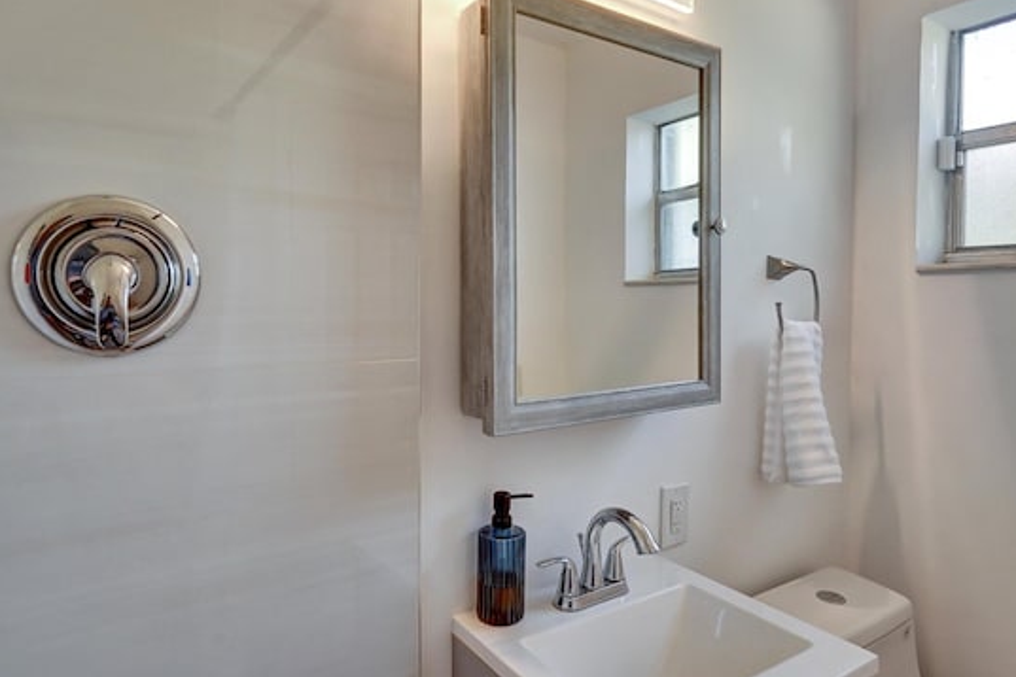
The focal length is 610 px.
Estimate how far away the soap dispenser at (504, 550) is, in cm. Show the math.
Endpoints: (506, 490), (496, 626)
Actual size ≈ 20.6 cm
Size in pixels = √((506 − 496)² + (626 − 490)²) = 136 px
Depth = focal length × actual size ÷ size in pixels = 610 × 20.6 ÷ 136 = 92.4 cm
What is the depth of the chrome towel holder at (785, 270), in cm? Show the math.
Endpoints: (766, 257), (820, 306)
Actual size ≈ 16.0 cm
Size in pixels = √((820 − 766)² + (306 − 257)²) = 73 px
Depth = focal length × actual size ÷ size in pixels = 610 × 16.0 ÷ 73 = 133.7 cm
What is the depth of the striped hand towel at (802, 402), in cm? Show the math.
Endpoints: (801, 320), (801, 485)
Actual size ≈ 33.9 cm
Size in pixels = 485 − 320 = 165 px
Depth = focal length × actual size ÷ size in pixels = 610 × 33.9 ÷ 165 = 125.3 cm
